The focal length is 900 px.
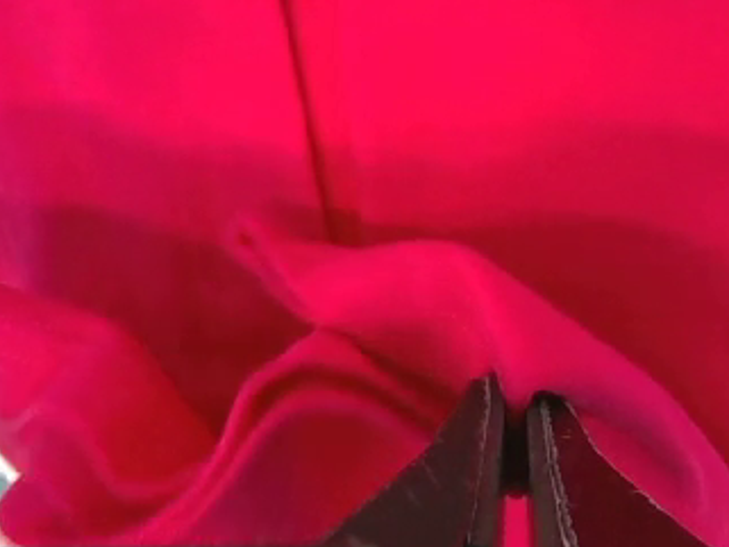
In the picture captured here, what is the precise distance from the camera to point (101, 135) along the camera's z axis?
0.225m

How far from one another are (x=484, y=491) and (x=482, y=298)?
2.54 inches

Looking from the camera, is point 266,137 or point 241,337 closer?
point 266,137

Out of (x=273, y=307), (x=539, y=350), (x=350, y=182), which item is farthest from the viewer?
(x=273, y=307)

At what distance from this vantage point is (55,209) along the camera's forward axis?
242 mm

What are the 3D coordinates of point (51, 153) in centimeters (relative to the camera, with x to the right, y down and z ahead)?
(-7.5, -2.9, 23.5)

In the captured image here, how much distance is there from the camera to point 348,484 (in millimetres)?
193

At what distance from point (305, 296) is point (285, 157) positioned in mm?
32

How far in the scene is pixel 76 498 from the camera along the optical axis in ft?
0.633

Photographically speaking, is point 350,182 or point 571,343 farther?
point 350,182

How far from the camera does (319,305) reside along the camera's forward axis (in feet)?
0.622

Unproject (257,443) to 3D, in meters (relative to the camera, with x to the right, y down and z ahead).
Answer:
(-0.021, 0.034, 0.184)

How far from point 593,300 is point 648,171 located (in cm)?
2.9

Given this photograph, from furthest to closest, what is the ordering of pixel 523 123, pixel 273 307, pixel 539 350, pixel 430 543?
pixel 273 307, pixel 523 123, pixel 539 350, pixel 430 543

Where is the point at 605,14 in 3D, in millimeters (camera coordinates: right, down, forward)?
(43, -47, 156)

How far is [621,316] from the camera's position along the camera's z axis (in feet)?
0.570

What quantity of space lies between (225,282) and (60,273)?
0.171ft

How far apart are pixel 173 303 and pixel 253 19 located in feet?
0.252

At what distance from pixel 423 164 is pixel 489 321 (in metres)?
0.044

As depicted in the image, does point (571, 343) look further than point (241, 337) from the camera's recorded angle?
No

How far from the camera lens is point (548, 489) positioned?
0.094m

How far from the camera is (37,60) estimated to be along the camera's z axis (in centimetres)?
22.5

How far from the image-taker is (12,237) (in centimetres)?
25.5
